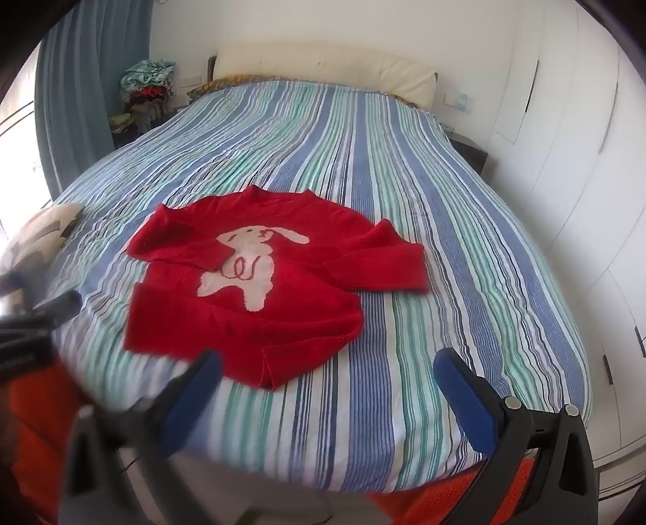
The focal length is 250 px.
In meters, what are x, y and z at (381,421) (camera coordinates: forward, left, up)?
(0.248, -0.065, -0.169)

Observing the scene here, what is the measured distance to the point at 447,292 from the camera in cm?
39.7

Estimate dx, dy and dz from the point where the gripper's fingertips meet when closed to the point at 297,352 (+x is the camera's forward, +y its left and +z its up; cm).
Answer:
(16.1, 3.4, -5.6)

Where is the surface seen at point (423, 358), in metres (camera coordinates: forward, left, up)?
(0.311, -0.136, -0.114)

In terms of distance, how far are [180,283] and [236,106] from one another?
1355mm

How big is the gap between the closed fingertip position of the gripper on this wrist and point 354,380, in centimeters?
18.0

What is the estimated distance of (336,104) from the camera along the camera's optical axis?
3.952 ft

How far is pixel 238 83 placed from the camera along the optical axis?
1239 millimetres

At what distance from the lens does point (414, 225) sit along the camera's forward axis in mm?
518

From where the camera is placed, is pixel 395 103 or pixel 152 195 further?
pixel 395 103

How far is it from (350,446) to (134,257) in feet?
1.525

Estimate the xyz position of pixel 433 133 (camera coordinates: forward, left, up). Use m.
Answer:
(1.143, -0.611, 0.800)

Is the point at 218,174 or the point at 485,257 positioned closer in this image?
the point at 485,257

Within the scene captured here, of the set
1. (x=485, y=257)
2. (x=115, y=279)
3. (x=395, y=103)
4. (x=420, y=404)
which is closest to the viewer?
(x=420, y=404)

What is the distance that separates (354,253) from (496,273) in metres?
0.322

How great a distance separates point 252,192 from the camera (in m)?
0.518

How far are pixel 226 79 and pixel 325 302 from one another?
5.934ft

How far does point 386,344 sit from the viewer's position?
323 mm

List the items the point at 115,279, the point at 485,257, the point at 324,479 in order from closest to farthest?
1. the point at 324,479
2. the point at 115,279
3. the point at 485,257

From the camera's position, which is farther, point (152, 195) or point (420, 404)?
point (152, 195)

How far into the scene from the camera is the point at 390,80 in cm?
123.2

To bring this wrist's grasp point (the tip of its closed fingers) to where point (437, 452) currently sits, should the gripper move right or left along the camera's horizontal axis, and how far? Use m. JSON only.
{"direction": "right", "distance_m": 0.131}

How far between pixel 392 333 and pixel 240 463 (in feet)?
0.852

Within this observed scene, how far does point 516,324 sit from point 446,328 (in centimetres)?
16.8

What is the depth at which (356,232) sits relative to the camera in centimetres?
46.6

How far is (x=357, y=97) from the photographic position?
49.08 inches

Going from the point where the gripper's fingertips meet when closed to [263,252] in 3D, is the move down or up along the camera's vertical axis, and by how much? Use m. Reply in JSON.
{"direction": "up", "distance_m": 0.075}
